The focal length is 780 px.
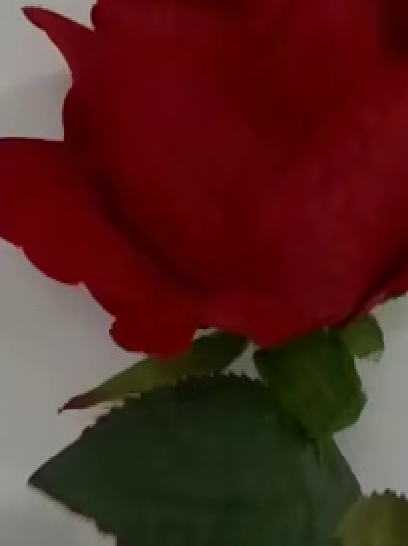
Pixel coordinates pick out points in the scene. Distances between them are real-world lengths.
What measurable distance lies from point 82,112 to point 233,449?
0.179 feet

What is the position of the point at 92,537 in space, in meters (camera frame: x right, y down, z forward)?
(-0.023, 0.054, 0.166)

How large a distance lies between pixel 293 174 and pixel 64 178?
3.8cm

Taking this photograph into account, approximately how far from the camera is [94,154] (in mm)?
118

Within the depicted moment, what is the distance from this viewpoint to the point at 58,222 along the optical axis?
0.12m

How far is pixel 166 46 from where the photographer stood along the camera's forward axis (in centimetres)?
10.5

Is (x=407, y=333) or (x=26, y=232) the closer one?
(x=26, y=232)

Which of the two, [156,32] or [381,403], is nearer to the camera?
[156,32]

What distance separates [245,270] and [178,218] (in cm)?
1.2

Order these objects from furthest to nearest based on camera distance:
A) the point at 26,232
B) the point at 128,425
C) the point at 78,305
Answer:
the point at 78,305 → the point at 26,232 → the point at 128,425

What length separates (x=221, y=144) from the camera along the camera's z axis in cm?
10.5

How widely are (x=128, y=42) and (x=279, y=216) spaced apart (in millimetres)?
32

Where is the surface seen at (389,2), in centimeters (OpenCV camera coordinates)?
(2.8, -4.1, 11.5)

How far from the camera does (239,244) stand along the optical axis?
10.9cm

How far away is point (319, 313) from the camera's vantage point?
0.397ft

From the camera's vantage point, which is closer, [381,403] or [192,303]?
[192,303]

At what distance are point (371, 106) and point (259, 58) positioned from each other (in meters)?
0.02

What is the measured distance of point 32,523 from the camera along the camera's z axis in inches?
6.38

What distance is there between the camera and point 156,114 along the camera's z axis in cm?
10.7

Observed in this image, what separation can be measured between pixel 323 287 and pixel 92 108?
0.04 m

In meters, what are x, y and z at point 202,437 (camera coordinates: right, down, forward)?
(0.000, 0.020, 0.099)

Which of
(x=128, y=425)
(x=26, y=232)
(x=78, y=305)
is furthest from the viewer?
(x=78, y=305)

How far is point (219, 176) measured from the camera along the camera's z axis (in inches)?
4.17
